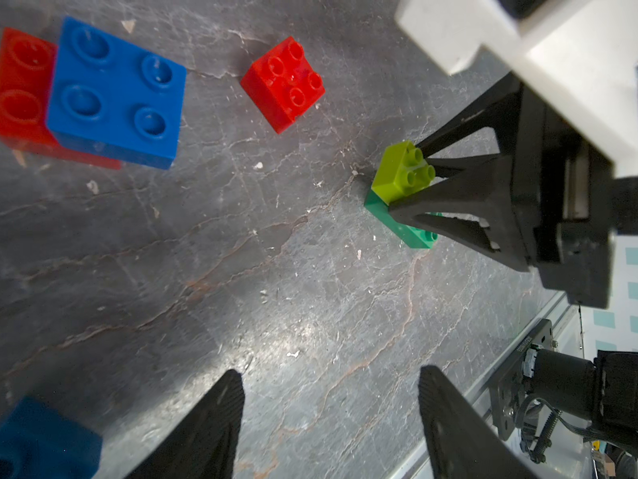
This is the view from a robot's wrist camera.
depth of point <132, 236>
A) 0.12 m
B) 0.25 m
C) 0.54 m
A
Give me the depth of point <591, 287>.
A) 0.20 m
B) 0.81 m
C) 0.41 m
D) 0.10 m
D
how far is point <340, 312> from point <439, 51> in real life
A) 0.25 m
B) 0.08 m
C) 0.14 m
C
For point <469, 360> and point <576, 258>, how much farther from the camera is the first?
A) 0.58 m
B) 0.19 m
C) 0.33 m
B
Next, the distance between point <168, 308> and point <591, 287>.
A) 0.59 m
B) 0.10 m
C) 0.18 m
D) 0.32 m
C
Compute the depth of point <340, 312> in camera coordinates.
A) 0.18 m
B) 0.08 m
A
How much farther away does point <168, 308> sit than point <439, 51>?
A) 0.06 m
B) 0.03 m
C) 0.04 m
C
